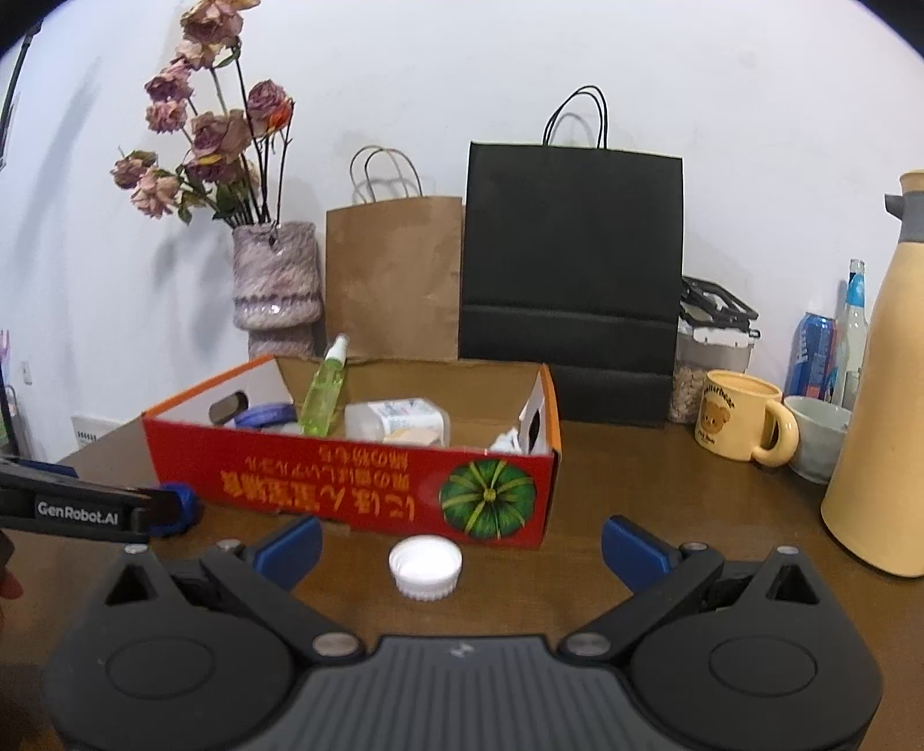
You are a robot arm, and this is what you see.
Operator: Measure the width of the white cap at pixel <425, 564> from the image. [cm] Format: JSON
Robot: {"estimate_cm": 4}
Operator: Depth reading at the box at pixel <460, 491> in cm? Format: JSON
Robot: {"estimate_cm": 26}
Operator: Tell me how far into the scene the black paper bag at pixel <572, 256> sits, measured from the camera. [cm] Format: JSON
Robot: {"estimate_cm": 45}
